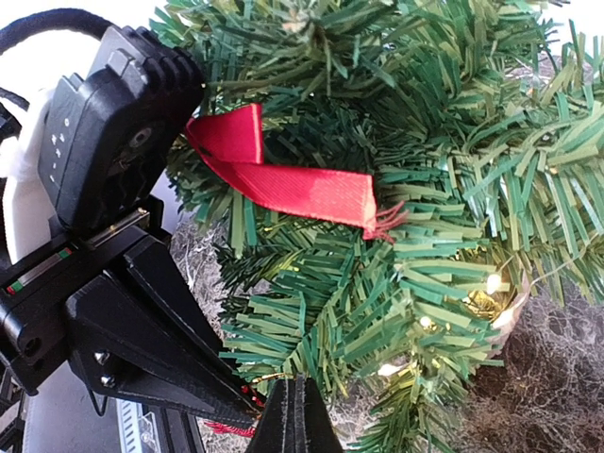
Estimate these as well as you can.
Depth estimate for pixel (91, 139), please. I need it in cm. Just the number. 5.8
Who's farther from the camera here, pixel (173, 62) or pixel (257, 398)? pixel (257, 398)
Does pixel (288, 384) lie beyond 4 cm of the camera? yes
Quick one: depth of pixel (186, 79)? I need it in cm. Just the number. 6.9
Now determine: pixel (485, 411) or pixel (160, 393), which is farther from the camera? pixel (485, 411)
